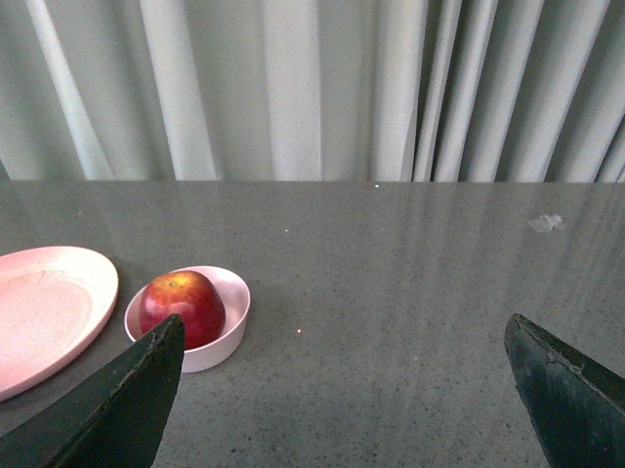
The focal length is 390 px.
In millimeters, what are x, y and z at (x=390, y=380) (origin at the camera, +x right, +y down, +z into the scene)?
(72, 132, 359)

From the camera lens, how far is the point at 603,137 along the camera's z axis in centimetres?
64.6

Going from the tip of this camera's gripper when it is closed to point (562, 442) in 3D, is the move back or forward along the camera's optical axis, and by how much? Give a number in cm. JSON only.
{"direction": "back", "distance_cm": 2.0}

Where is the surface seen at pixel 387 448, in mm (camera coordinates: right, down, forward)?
(59, 167, 305)

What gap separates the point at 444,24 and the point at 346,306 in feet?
1.389

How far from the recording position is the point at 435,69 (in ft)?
1.926

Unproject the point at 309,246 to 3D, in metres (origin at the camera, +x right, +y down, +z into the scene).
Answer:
(-0.005, 0.011, 0.548)

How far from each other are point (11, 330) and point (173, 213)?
0.279 meters

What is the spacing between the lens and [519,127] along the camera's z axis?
2.154ft

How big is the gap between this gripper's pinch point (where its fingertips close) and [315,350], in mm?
303

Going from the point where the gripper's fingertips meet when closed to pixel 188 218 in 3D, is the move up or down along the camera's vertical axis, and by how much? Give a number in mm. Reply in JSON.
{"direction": "up", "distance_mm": 54}

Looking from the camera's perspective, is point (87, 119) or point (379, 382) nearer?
point (379, 382)

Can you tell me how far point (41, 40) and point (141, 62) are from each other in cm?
14.3

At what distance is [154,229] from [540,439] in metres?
0.582

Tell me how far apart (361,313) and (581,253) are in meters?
0.334

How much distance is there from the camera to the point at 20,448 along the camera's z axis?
0.059 meters

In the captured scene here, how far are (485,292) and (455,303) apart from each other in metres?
0.048

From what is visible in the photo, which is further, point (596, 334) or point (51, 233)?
point (51, 233)

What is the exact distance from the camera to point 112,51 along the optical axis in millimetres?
623

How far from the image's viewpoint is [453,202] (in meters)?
0.660

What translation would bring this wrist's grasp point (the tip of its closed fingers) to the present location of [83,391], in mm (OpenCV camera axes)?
(-50, 6, -30)

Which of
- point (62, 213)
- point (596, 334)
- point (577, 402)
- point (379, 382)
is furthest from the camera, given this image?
point (62, 213)

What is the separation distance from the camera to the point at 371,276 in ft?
1.603

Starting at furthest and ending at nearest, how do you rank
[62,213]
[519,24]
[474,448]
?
[62,213]
[519,24]
[474,448]

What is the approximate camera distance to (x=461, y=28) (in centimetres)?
56.1

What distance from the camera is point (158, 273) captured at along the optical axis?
1.631 feet

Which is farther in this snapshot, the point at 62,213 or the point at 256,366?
the point at 62,213
